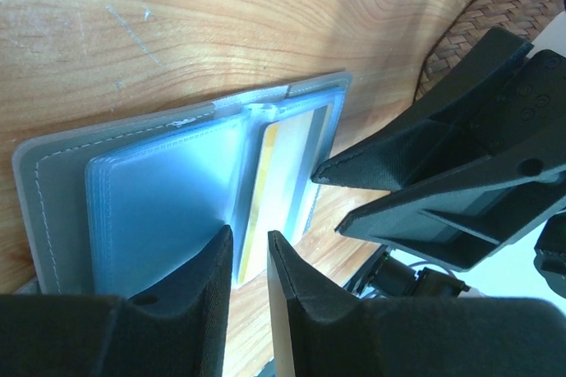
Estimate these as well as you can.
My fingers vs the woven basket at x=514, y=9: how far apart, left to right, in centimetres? 21.2 centimetres right.
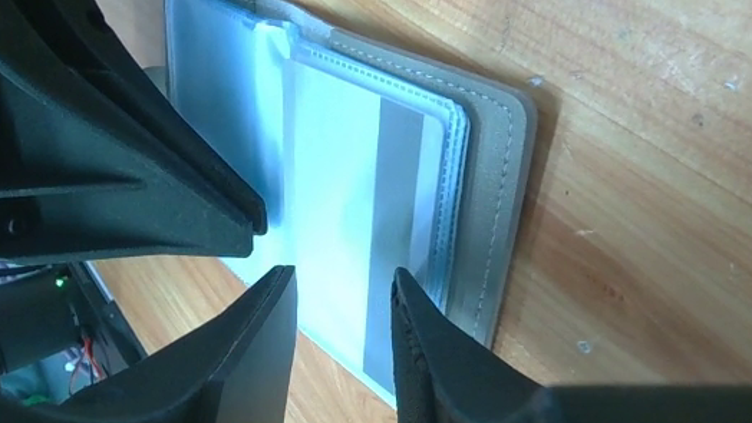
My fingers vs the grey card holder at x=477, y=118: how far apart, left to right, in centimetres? 3.0 centimetres right.
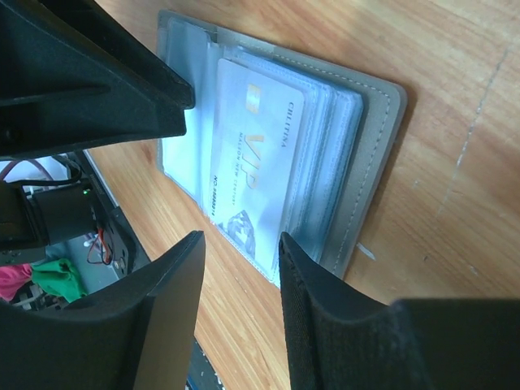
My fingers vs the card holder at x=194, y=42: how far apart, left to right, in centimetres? 2.4 centimetres left.
